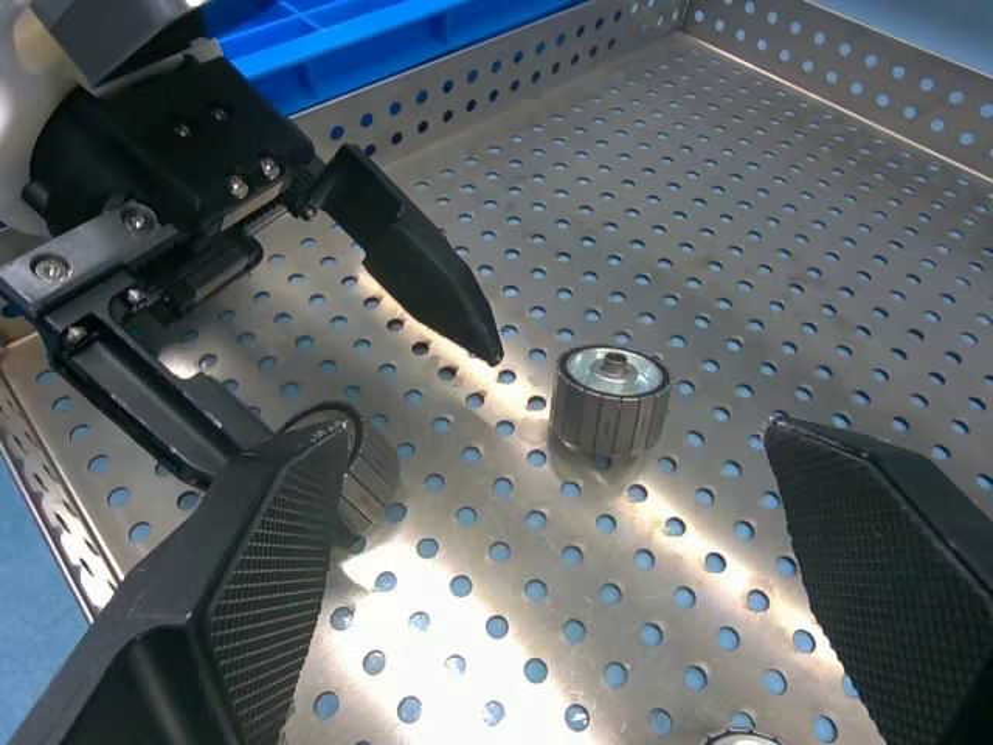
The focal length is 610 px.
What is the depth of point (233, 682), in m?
0.062
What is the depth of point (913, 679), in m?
0.066
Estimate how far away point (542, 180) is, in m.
0.313
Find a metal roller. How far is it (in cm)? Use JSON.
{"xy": [612, 388], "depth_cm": 19.4}
